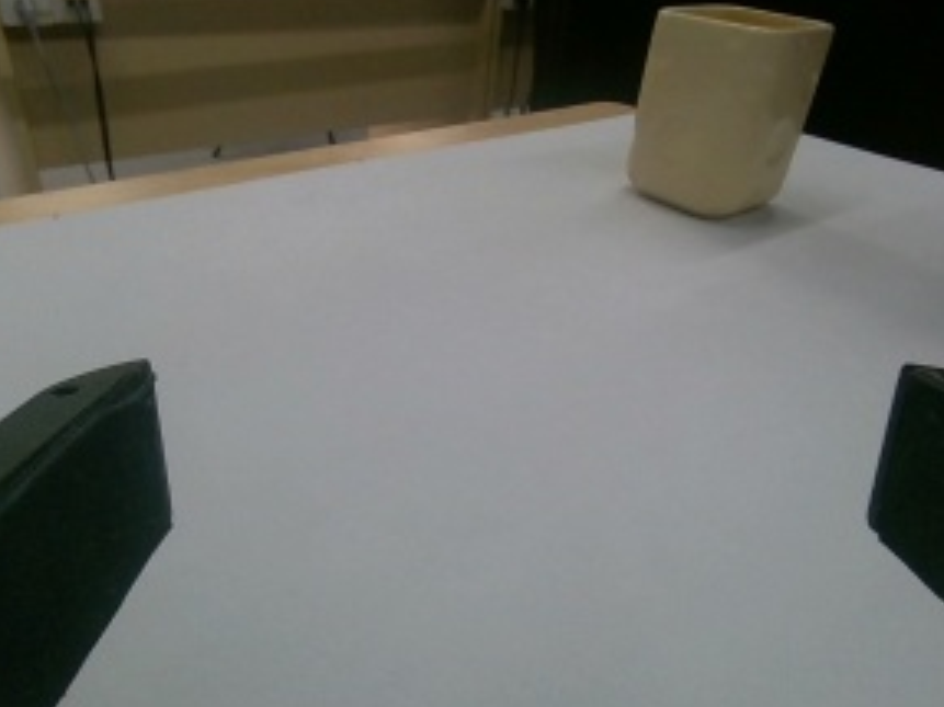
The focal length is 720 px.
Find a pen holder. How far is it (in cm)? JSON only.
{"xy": [731, 73], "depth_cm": 39.9}
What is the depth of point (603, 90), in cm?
143.2
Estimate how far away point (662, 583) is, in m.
0.21
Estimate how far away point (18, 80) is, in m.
1.32
